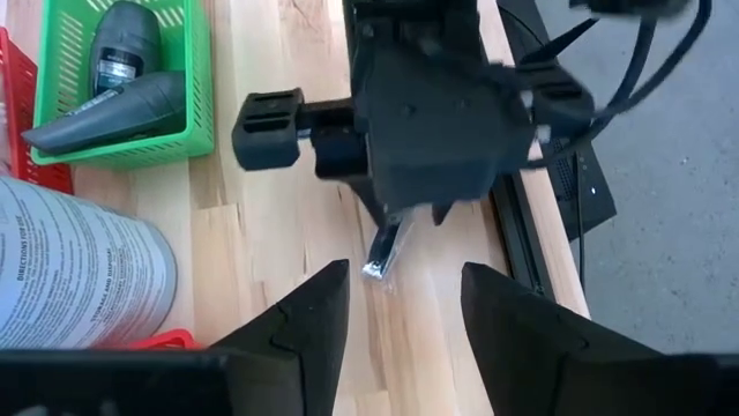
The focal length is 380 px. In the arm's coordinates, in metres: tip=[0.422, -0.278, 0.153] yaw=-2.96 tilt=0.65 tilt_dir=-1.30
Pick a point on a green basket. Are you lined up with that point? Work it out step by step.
Green basket: pixel (54, 62)
Where the gripper would land if it went straight down: (400, 299)
Offset right in the picture ~ -0.250 m
Offset up in the picture ~ 0.168 m
Picture right, in the arm's axes = (cos(yaw), sin(yaw)) = (cos(-2.96), sin(-2.96)) = (-0.984, -0.181)
Picture up, in the arm's axes = (-sin(yaw), cos(yaw)) = (0.181, -0.984)
Move = offset right * picture right + offset up * picture up = -0.250 * (-0.984, -0.181) + 0.168 * (0.181, -0.984) = (0.276, -0.120) m
New position = tip + move = (0.422, -0.278) + (0.276, -0.120) = (0.698, -0.398) m
Length of the move = sqrt(0.276**2 + (-0.120)**2) = 0.301 m
Lined up (within 0.02 m)? 0.301 >= 0.02, so no
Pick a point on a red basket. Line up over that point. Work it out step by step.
Red basket: pixel (52, 177)
Where the gripper would land if it went straight down: (400, 299)
Offset right in the picture ~ -0.268 m
Offset up in the picture ~ 0.092 m
Picture right, in the arm's axes = (cos(yaw), sin(yaw)) = (cos(-2.96), sin(-2.96)) = (-0.984, -0.181)
Picture up, in the arm's axes = (-sin(yaw), cos(yaw)) = (0.181, -0.984)
Move = offset right * picture right + offset up * picture up = -0.268 * (-0.984, -0.181) + 0.092 * (0.181, -0.984) = (0.280, -0.042) m
New position = tip + move = (0.422, -0.278) + (0.280, -0.042) = (0.702, -0.320) m
Length of the move = sqrt(0.280**2 + (-0.042)**2) = 0.283 m
Already lined up (within 0.02 m)? 0.283 >= 0.02, so no
